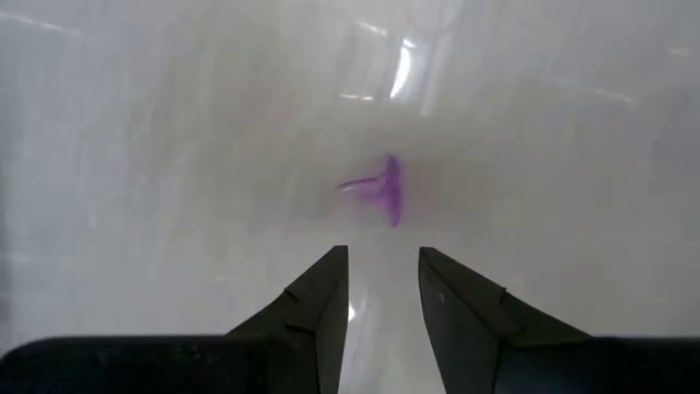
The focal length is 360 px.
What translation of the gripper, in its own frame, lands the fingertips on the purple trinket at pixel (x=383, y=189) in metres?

left: 0.000 m, up: 0.017 m, forward: 0.019 m

